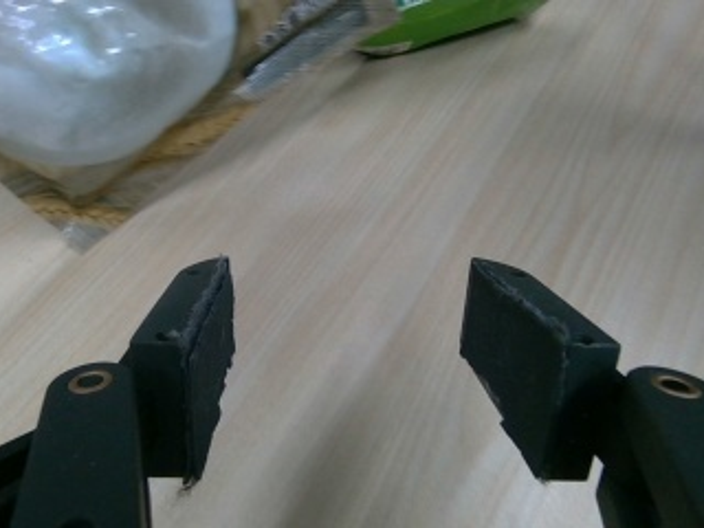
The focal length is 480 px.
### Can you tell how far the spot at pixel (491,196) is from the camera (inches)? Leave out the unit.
7.9

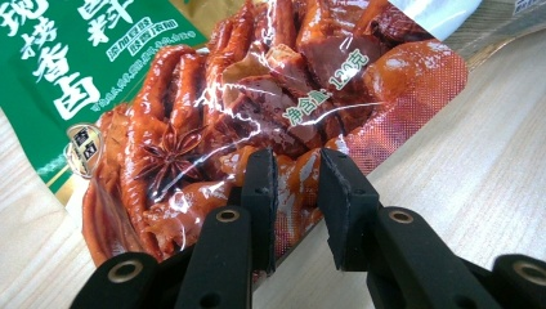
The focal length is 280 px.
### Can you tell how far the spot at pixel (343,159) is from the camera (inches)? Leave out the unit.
3.2

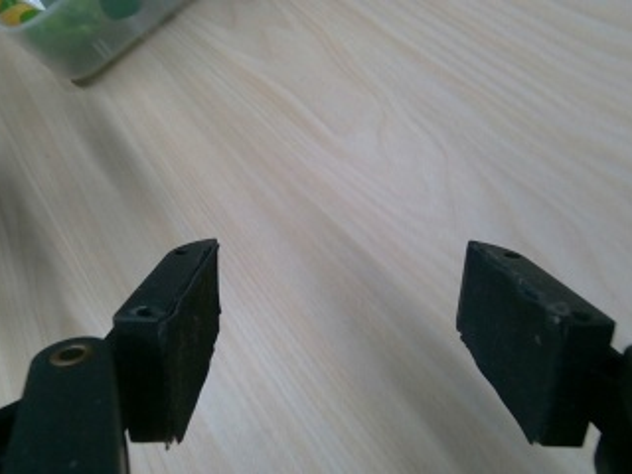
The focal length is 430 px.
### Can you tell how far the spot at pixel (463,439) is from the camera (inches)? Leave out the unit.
5.7

